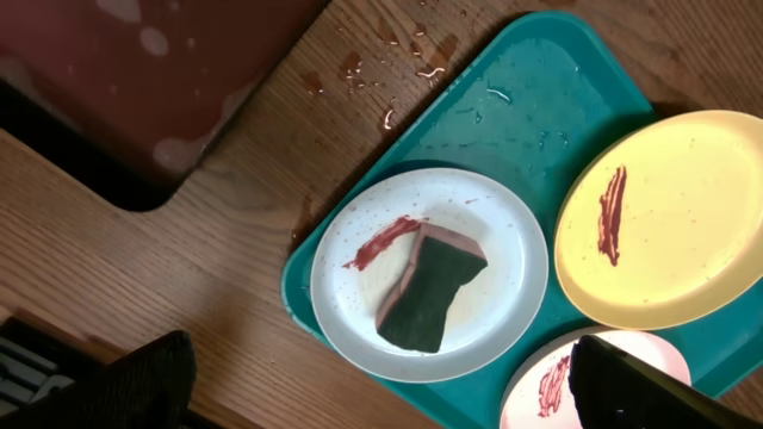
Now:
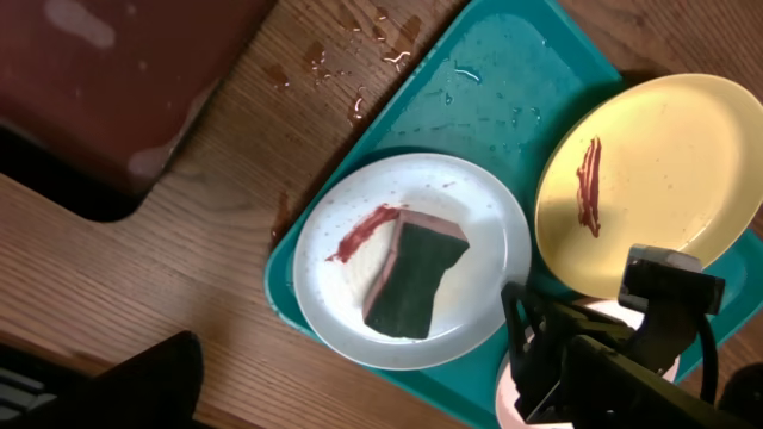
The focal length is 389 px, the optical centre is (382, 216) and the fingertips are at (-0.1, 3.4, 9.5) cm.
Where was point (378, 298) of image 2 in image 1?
[393, 309]
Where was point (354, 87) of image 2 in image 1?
[387, 99]
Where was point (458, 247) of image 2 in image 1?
[476, 264]
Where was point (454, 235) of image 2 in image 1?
[473, 252]
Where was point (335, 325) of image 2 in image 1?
[347, 332]
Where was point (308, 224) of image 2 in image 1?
[329, 229]
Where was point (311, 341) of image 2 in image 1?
[321, 346]
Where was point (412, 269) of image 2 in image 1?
[429, 282]
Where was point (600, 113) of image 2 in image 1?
[628, 143]
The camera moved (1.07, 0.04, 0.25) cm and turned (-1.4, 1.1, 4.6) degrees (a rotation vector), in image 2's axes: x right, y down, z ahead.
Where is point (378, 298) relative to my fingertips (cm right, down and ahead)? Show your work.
Same point in image 1: (393, 309)
Lens distortion: small
With the camera's turn undone = (393, 309) rotated by (1.4, -1.1, -4.6) degrees = (392, 298)
Shift in x = 392 - 378 = 14 px
Pixels from centre = 392 - 382 = 10 px
Depth = (focal length * move right - pixels from centre * move ahead) / shift = (389 * 1.07 - 10 * 0.25) / 14 = (416.23 - 2.5) / 14 = 413.73 / 14 = 29.6 cm
Right of the camera = (x - centre x) * depth / focal length = (378 - 382) * 29.6 / 389 = -0.3 cm
Down from the camera = (y - centre y) * depth / focal length = (298 - 216) * 29.6 / 389 = 6.2 cm
From the fingertips = (right, down, depth) - fingertips = (-0.3, 6.2, 29.6) - (-0.1, 3.4, 9.5) = (-0.2, 2.8, 20.1) cm
Would the fingertips close on that exact spot? no
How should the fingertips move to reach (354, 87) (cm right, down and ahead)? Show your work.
Same point in image 1: (387, 99)
Lens distortion: small
With the camera's turn undone = (387, 99) rotated by (1.4, -1.1, -4.6) degrees = (370, 89)
Shift in x = 370 - 354 = 16 px
Pixels from centre = 370 - 382 = -12 px
Depth = (focal length * move right - pixels from centre * move ahead) / shift = (389 * 1.07 - (-12) * 0.25) / 16 = (416.23 - (-3)) / 16 = 419.23 / 16 = 26.2 cm
Right of the camera = (x - centre x) * depth / focal length = (354 - 382) * 26.2 / 389 = -1.9 cm
Down from the camera = (y - centre y) * depth / focal length = (87 - 216) * 26.2 / 389 = -8.7 cm
From the fingertips = (right, down, depth) - fingertips = (-1.9, -8.7, 26.2) - (-0.1, 3.4, 9.5) = (-1.8, -12.1, 16.7) cm
Would the fingertips close on that exact spot? no
